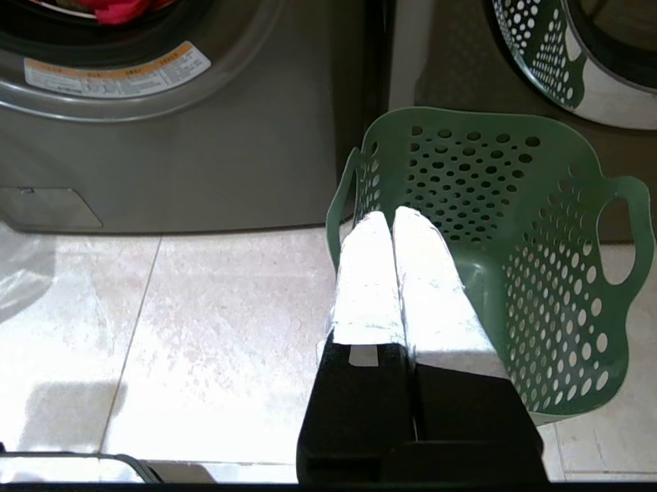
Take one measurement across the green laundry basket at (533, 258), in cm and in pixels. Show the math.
Physical size ≈ 36.2 cm
Opposite edges: (368, 130), (625, 330)
Size in the image = √((625 - 368)² + (330 - 130)²) = 326 px
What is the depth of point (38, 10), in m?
0.583
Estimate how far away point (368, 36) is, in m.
0.554
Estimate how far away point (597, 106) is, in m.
0.546
